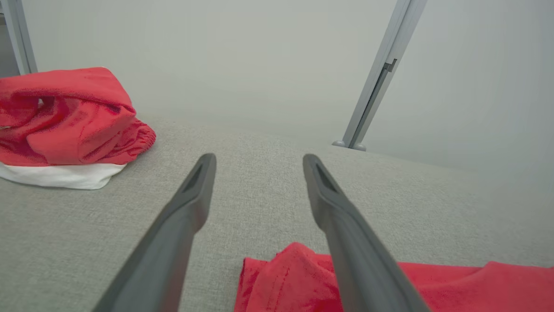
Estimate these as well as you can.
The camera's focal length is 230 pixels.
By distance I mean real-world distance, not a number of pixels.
### How far apart, point to point, are pixel (278, 163) and pixel (49, 112)?
265 mm.

### How far apart, point to point, are pixel (269, 301) and pixel (294, 114)?
589 mm.

### How far apart, point to point, are pixel (85, 251) and pixel (484, 34)?
868 mm.

